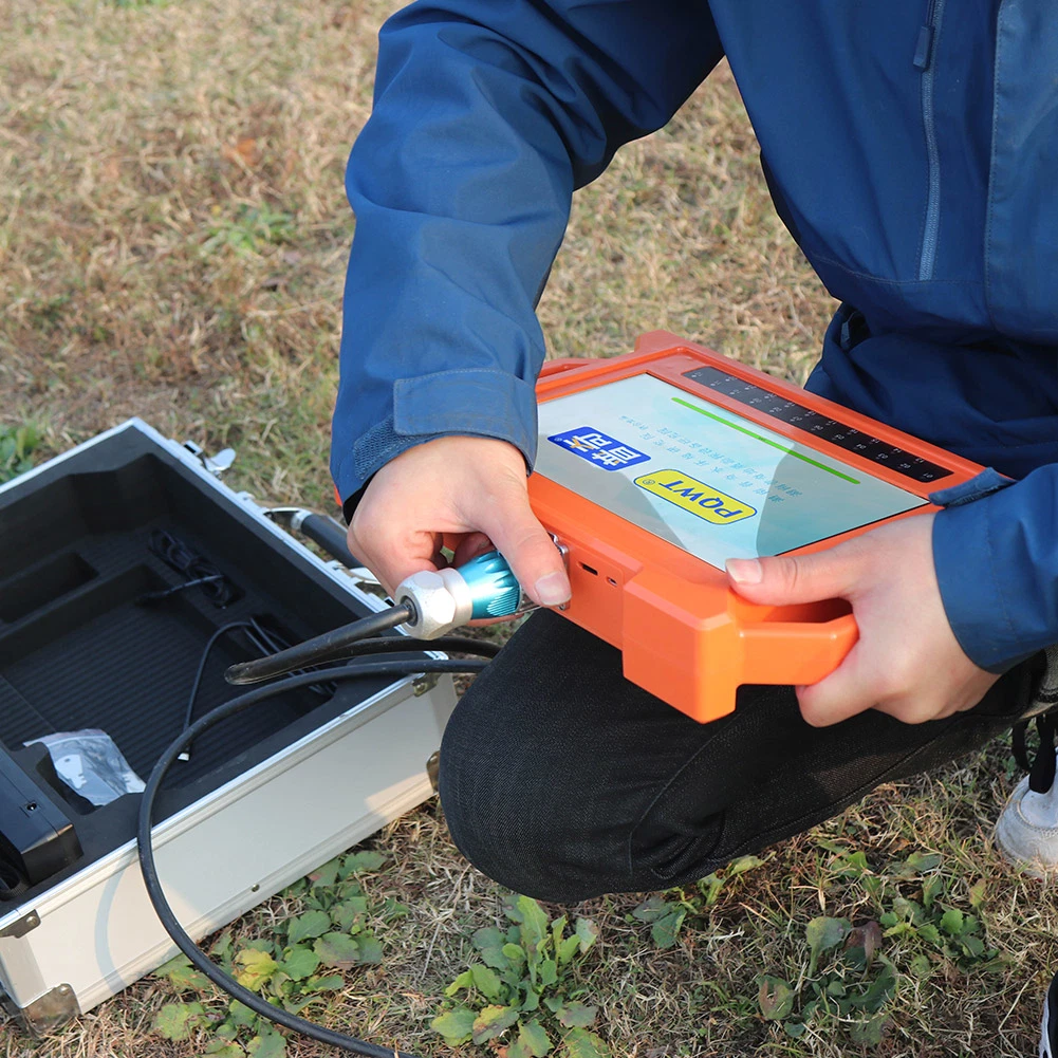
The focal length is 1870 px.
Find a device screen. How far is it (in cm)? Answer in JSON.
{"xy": [704, 472], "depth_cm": 107.9}
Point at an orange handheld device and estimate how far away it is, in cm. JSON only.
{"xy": [710, 502], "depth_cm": 104.7}
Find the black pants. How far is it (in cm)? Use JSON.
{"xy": [656, 767], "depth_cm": 112.0}
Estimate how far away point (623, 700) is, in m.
1.148
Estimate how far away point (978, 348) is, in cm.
111.0
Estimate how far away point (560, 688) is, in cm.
116.2
